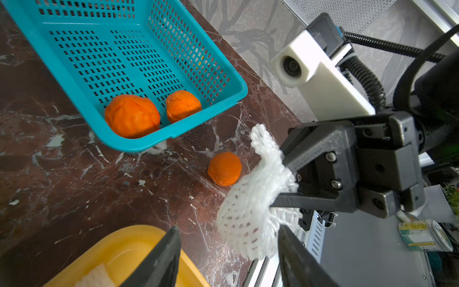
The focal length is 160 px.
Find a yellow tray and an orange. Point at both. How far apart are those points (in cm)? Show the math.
Yellow tray: at (125, 247), depth ≈ 17.8 cm
Orange: at (225, 166), depth ≈ 27.5 cm
Gap in the image plane ≈ 13.0 cm
Depth gap = 27.5 - 17.8 = 9.7 cm
Total distance = √(gap in the image plane² + depth gap²) = √(13.0² + 9.7²) = 16.2 cm
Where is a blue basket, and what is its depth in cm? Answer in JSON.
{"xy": [112, 48], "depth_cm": 33.2}
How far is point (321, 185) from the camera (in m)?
0.14
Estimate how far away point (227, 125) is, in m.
0.40
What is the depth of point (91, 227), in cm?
20.0
